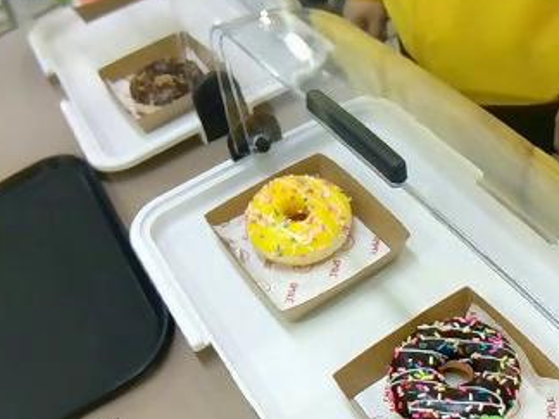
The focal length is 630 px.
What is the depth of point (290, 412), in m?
0.479
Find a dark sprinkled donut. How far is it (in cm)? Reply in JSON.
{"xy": [461, 343], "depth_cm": 45.8}
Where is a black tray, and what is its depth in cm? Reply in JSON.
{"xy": [35, 314], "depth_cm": 58.4}
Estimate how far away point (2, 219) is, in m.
0.678
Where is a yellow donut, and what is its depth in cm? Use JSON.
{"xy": [299, 214], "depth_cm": 57.6}
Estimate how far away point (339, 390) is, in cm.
48.2
